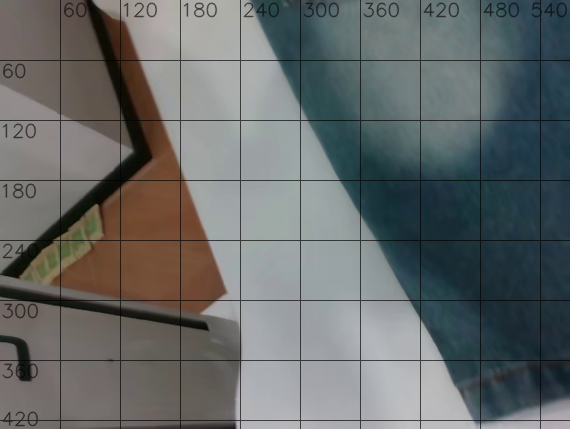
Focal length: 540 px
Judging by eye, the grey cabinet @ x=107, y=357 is 55.2 centimeters from the camera.
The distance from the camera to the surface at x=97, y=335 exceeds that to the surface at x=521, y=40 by 29.6 centimeters.
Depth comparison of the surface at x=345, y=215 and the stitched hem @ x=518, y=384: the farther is the surface at x=345, y=215.
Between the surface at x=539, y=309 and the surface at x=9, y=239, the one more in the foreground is the surface at x=539, y=309.
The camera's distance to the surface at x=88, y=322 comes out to 56.5 centimeters.
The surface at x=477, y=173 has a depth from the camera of 26.4 centimeters.
